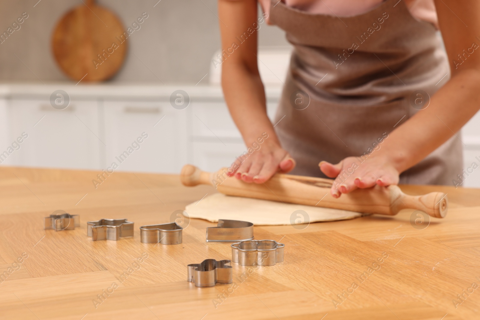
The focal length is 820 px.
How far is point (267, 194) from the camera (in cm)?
126.8
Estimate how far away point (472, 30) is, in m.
1.223
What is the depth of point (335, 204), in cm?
120.2
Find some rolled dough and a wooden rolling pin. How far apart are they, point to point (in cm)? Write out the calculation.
Rolled dough: pixel (262, 210), depth ≈ 120.8 cm
Wooden rolling pin: pixel (318, 193), depth ≈ 121.5 cm
Gap in the image plane ≈ 8.6 cm
Depth gap = 121.5 − 120.8 = 0.7 cm
Total distance = √(gap in the image plane² + depth gap²) = √(8.6² + 0.7²) = 8.6 cm
